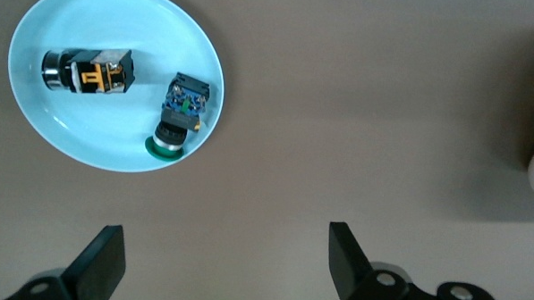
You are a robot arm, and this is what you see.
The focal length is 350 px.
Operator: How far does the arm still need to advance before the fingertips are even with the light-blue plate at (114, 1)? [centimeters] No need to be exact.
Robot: 14 centimeters
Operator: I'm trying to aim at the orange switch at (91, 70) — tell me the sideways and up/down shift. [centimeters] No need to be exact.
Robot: Left by 12 centimeters and up by 7 centimeters
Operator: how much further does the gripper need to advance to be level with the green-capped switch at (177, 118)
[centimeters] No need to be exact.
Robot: 15 centimeters
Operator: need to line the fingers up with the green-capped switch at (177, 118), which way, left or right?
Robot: Left
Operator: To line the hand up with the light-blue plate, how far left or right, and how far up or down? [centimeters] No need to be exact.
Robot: Left by 11 centimeters and up by 13 centimeters
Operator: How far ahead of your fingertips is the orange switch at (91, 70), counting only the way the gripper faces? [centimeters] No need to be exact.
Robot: 13 centimeters
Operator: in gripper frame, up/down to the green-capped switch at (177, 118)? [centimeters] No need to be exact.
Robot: Up by 3 centimeters
